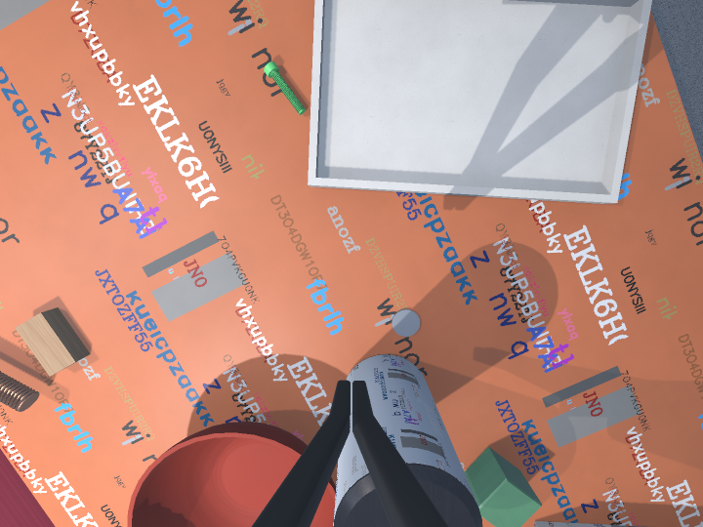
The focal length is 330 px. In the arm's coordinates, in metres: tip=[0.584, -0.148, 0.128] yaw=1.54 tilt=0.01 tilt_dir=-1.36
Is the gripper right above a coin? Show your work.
Coin: at (405, 322)
Spot straight below the gripper: (353, 315)
Gap right in the image ≈ 0.040 m
Gap up in the image ≈ -0.005 m
Image right, in the arm's axes = (cos(yaw), sin(yaw)) = (cos(1.54), sin(1.54)) = (0.031, 1.000)
Image up, in the arm's axes = (-sin(yaw), cos(yaw)) = (-1.000, 0.031)
Move = gap right · image right + gap up · image up = 0.040 · (0.031, 1.000) + (-0.005) · (-1.000, 0.031) = (0.006, 0.040) m
Target = tip + move = (0.584, -0.148) + (0.006, 0.040) = (0.590, -0.108) m
Length of the move = √(0.006² + 0.040²) = 0.040 m
Lined up (within 0.02 m)? 0.040 ≥ 0.02, so no
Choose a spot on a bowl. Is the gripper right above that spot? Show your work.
Bowl: at (221, 478)
Spot straight below the gripper: (353, 315)
Gap right in the image ≈ -0.107 m
Gap up in the image ≈ -0.138 m
Image right, in the arm's axes = (cos(yaw), sin(yaw)) = (cos(1.54), sin(1.54)) = (0.031, 1.000)
Image up, in the arm's axes = (-sin(yaw), cos(yaw)) = (-1.000, 0.031)
Move = gap right · image right + gap up · image up = -0.107 · (0.031, 1.000) + (-0.138) · (-1.000, 0.031) = (0.135, -0.111) m
Target = tip + move = (0.584, -0.148) + (0.135, -0.111) = (0.719, -0.259) m
Length of the move = √(0.135² + (-0.111)²) = 0.175 m
Lined up (within 0.02 m)? 0.175 ≥ 0.02, so no
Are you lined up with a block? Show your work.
Block: at (501, 491)
Spot straight below the gripper: (353, 315)
Gap right in the image ≈ 0.107 m
Gap up in the image ≈ -0.118 m
Image right, in the arm's axes = (cos(yaw), sin(yaw)) = (cos(1.54), sin(1.54)) = (0.031, 1.000)
Image up, in the arm's axes = (-sin(yaw), cos(yaw)) = (-1.000, 0.031)
Move = gap right · image right + gap up · image up = 0.107 · (0.031, 1.000) + (-0.118) · (-1.000, 0.031) = (0.121, 0.103) m
Target = tip + move = (0.584, -0.148) + (0.121, 0.103) = (0.705, -0.045) m
Length of the move = √(0.121² + 0.103²) = 0.159 m
Lined up (within 0.02 m)? 0.159 ≥ 0.02, so no
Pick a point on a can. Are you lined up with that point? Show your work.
Can: at (414, 441)
Spot straight below the gripper: (353, 315)
Gap right in the image ≈ 0.030 m
Gap up in the image ≈ -0.029 m
Image right, in the arm's axes = (cos(yaw), sin(yaw)) = (cos(1.54), sin(1.54)) = (0.031, 1.000)
Image up, in the arm's axes = (-sin(yaw), cos(yaw)) = (-1.000, 0.031)
Move = gap right · image right + gap up · image up = 0.030 · (0.031, 1.000) + (-0.029) · (-1.000, 0.031) = (0.030, 0.029) m
Target = tip + move = (0.584, -0.148) + (0.030, 0.029) = (0.614, -0.119) m
Length of the move = √(0.030² + 0.029²) = 0.042 m
Lined up (within 0.02 m)? 0.042 ≥ 0.02, so no
